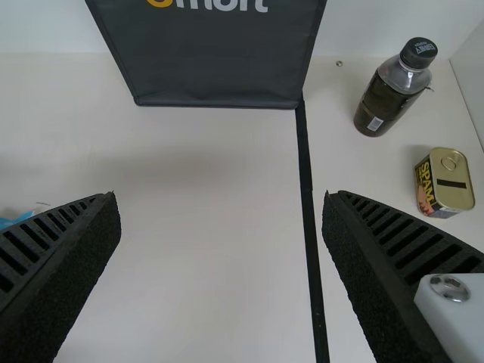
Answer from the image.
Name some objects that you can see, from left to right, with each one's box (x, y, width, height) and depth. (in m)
blue plastic wrapper: [0, 211, 35, 19]; 0.435 m
black fabric bin: [86, 0, 240, 109]; 0.436 m
dark plastic bottle: [354, 38, 84, 99]; 0.414 m
spam can: [414, 147, 61, 72]; 0.433 m

